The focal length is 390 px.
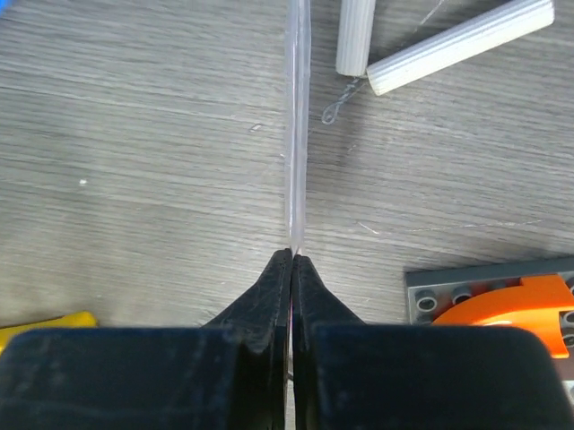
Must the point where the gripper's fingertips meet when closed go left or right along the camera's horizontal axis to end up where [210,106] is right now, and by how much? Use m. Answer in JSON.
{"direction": "left", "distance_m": 0.032}

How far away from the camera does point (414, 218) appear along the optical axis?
169 millimetres

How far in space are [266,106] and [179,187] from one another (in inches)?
2.20

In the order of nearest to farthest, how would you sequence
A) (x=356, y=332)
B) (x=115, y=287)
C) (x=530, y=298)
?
(x=356, y=332) → (x=530, y=298) → (x=115, y=287)

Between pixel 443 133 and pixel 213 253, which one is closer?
pixel 443 133

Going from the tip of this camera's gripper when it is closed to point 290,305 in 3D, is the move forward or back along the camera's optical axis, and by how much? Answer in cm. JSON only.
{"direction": "back", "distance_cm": 5.6}

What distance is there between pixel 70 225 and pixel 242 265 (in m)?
0.09

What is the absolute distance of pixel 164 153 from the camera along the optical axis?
16.7cm

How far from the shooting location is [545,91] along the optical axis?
0.14 m

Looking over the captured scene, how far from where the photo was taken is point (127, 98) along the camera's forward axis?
15.5 centimetres

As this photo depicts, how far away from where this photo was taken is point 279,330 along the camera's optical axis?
2.98 inches

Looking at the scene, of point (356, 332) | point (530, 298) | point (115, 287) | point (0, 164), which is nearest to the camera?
point (356, 332)

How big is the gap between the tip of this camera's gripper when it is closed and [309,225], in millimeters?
32

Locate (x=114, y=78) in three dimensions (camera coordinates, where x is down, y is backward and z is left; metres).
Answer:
(-0.053, -0.152, 0.067)

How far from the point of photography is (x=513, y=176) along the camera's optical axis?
153mm

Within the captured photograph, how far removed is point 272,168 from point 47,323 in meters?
0.17

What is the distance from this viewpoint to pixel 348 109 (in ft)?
0.48

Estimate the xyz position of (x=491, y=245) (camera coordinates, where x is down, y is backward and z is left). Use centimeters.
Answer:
(1.4, -17.1, -9.2)

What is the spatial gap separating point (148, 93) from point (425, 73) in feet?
0.34

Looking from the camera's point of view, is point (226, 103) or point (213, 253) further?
point (213, 253)

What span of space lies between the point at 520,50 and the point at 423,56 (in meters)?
0.04

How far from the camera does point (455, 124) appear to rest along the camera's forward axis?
0.14 meters

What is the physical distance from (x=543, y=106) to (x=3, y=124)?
0.22m

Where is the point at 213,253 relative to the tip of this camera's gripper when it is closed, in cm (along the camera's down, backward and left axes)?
(0.1, -4.3, 3.8)

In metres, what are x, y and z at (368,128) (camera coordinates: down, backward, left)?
(-0.034, -0.150, -0.032)

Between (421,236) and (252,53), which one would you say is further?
(421,236)

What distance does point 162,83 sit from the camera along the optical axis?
0.15 meters
